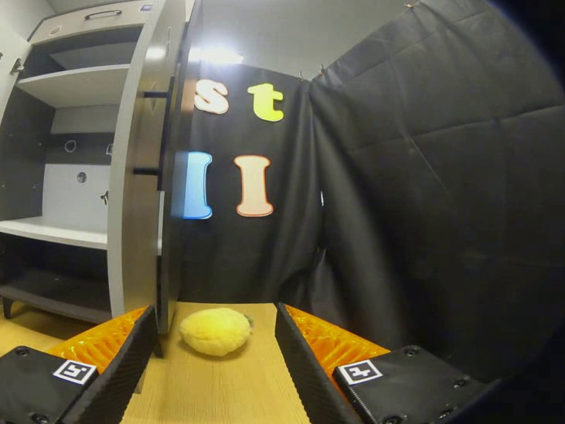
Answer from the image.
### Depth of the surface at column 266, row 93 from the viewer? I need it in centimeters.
117.7

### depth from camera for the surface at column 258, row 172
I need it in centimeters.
110.3

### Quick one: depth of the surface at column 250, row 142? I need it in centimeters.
109.6

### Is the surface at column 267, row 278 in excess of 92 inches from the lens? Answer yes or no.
no

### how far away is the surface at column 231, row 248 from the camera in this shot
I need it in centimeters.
107.1

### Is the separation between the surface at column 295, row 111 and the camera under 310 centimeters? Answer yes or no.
yes

